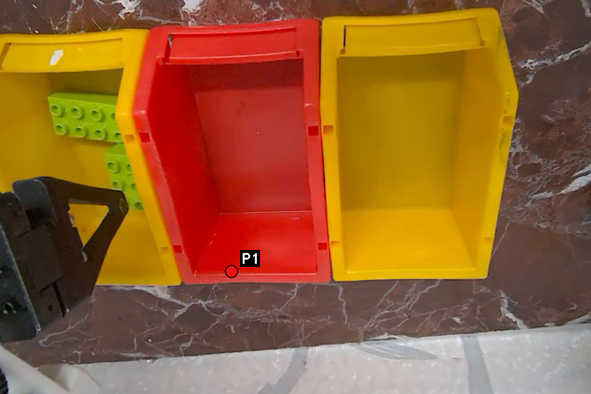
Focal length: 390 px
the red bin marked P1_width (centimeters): 12
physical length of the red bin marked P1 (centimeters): 18
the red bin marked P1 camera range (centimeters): 31
